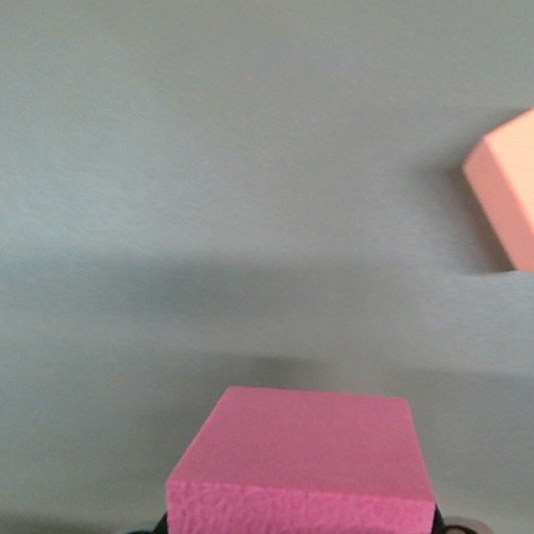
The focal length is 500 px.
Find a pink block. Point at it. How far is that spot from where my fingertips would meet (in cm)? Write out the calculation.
Where the fingertips would meet: pixel (309, 486), depth ≈ 16.4 cm
Pink block: pixel (303, 506), depth ≈ 10.7 cm
Forward = object depth − fingertip depth = 10.7 − 16.4 = -5.7 cm
Right of the fingertips ≈ 0.2 cm
Down from the fingertips ≈ -1.6 cm
Distance = √(forward² + right² + down²) = √((-5.7)² + 0.2² + (-1.6)²) = 5.9 cm
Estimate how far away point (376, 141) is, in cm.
25.1
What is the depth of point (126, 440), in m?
0.27
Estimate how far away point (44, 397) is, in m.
0.28
